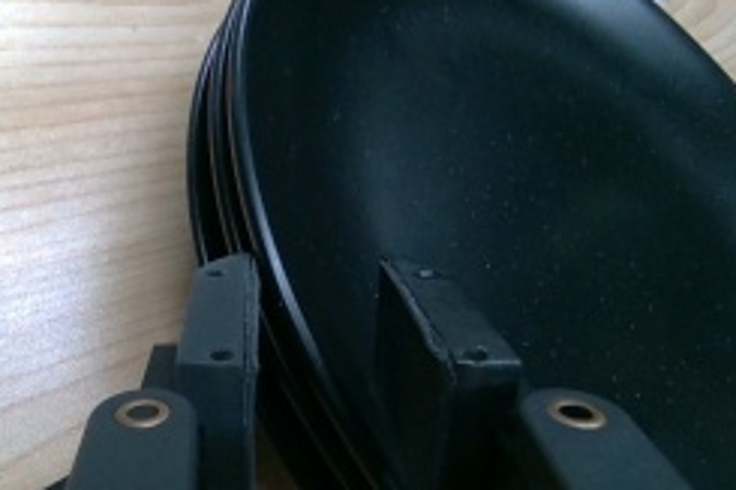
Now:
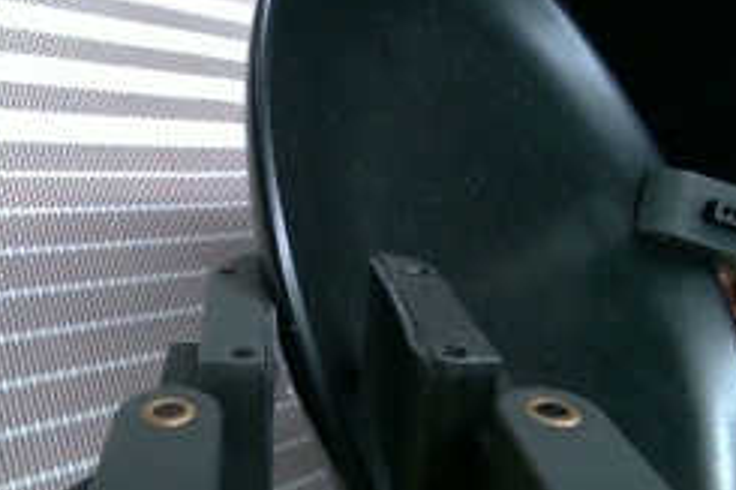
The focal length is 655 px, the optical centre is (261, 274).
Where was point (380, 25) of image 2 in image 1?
moved
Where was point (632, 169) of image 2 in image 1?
moved
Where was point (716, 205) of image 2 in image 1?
moved
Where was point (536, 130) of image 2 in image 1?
moved
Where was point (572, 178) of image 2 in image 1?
moved
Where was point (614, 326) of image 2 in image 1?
moved
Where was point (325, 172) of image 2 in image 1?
moved
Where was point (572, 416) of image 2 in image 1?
on the gripper
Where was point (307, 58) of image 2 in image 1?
moved
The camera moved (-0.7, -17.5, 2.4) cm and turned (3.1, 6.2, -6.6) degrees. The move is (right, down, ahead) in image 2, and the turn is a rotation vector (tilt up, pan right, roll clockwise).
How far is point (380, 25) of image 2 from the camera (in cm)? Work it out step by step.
In image 1: it moved, so can't triangulate
Depth ≈ 18.1 cm
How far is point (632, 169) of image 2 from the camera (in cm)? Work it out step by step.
In image 1: it moved, so can't triangulate
Depth ≈ 22.9 cm
